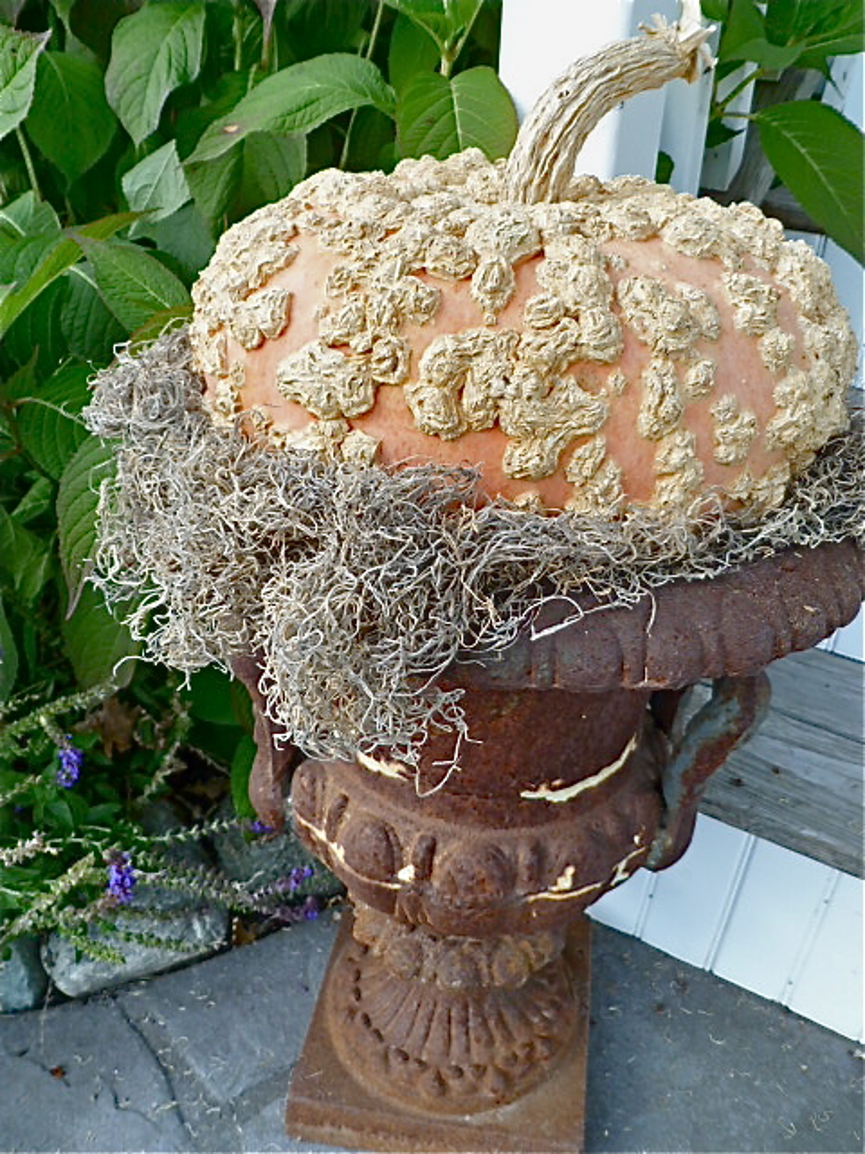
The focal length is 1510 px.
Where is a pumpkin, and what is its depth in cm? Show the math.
Location: (532, 321)
Endpoints: (197, 294), (851, 343)
Size in pixels = √((851 − 197)² + (343 − 294)²) = 656 px
Real size ≈ 32.2 cm
Distance = focal length × real size ÷ size in pixels = 1510 × 32.2 ÷ 656 = 74.1 cm
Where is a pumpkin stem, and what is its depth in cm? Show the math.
Location: (595, 101)
Endpoints: (507, 179), (698, 26)
Size in pixels = √((698 − 507)² + (179 − 26)²) = 245 px
Real size ≈ 12.7 cm
Distance = focal length × real size ÷ size in pixels = 1510 × 12.7 ÷ 245 = 78.3 cm
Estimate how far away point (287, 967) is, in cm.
116.2
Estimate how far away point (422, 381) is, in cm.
72.6
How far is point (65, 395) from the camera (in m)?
0.994
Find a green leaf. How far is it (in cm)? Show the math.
Location: (300, 101)
Endpoints: (190, 157), (381, 73)
Size in pixels = √((381 − 190)² + (157 − 73)²) = 209 px
Real size ≈ 12.9 cm
Distance = focal length × real size ÷ size in pixels = 1510 × 12.9 ÷ 209 = 93.2 cm
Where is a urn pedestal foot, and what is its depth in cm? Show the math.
Location: (408, 1117)
Endpoints: (289, 1091), (584, 1073)
Size in pixels = √((584 − 289)² + (1091 − 1073)²) = 296 px
Real size ≈ 19.5 cm
Distance = focal length × real size ÷ size in pixels = 1510 × 19.5 ÷ 296 = 99.5 cm
